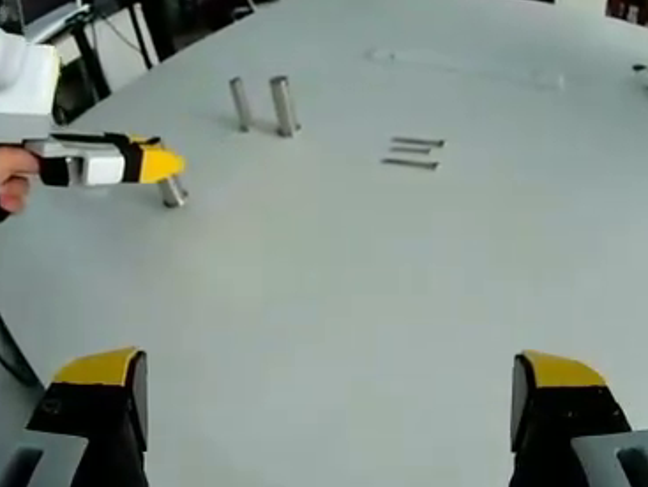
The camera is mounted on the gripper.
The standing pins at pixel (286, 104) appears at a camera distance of 36 centimetres.
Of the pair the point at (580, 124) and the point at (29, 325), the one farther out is the point at (580, 124).
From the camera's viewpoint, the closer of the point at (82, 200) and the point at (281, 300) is the point at (281, 300).
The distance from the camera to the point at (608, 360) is 18 centimetres.
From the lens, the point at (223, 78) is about 54 centimetres away.
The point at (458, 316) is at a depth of 23 centimetres.
